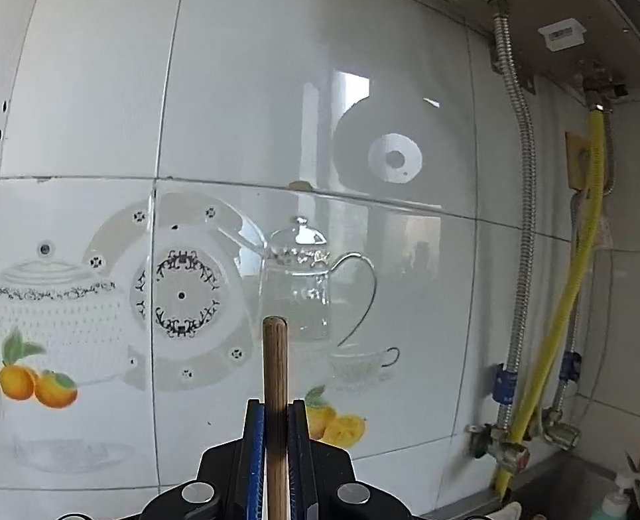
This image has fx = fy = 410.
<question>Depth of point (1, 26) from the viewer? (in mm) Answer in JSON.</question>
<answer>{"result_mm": 175}</answer>
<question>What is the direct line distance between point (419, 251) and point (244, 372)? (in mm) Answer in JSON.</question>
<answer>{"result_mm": 204}</answer>
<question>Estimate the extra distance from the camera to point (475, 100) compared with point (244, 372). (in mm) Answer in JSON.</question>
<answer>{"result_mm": 117}</answer>
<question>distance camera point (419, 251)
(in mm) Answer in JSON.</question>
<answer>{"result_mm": 397}</answer>
